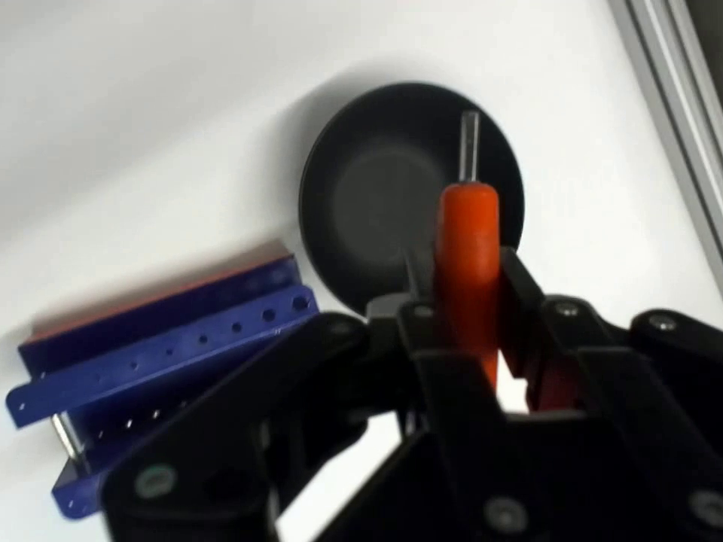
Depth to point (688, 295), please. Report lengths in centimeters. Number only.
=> 52.3
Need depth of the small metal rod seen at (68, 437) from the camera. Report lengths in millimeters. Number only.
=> 380
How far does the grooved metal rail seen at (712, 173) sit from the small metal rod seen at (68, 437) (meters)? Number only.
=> 0.540
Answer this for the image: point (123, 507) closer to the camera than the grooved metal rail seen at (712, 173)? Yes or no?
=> yes
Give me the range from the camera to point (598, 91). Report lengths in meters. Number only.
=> 0.487
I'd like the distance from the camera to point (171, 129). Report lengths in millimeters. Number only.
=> 416
